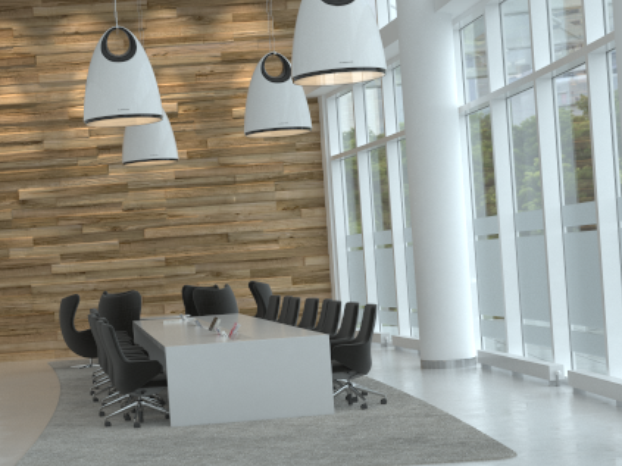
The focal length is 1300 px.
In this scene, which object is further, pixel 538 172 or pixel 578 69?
pixel 538 172

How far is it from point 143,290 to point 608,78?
12243mm

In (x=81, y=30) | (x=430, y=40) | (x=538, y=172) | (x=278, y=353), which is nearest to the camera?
(x=278, y=353)

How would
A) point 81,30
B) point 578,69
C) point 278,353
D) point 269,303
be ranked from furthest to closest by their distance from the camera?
1. point 81,30
2. point 269,303
3. point 578,69
4. point 278,353

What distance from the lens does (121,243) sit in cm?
2286

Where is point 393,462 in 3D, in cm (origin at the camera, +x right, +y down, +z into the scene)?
(56, 158, 903)

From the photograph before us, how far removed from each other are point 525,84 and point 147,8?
34.2ft

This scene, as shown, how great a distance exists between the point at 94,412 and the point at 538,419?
186 inches

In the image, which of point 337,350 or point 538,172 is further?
point 538,172

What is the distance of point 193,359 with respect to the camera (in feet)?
38.5

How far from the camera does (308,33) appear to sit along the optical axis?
1196cm

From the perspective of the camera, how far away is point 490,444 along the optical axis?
958 centimetres

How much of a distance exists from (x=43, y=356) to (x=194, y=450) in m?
13.0

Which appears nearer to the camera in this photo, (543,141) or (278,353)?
(278,353)

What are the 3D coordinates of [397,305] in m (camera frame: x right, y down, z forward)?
(1.30, 1.10, 20.04)

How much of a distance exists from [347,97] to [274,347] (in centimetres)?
1120

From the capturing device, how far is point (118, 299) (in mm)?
18615

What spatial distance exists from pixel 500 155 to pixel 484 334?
8.45ft

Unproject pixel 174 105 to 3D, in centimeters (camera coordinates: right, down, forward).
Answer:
(-242, -226, 2301)

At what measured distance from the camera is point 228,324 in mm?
15338

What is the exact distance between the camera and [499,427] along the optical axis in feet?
34.7

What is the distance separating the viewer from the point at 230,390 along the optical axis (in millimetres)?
11789

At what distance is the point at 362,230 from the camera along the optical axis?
2161 cm
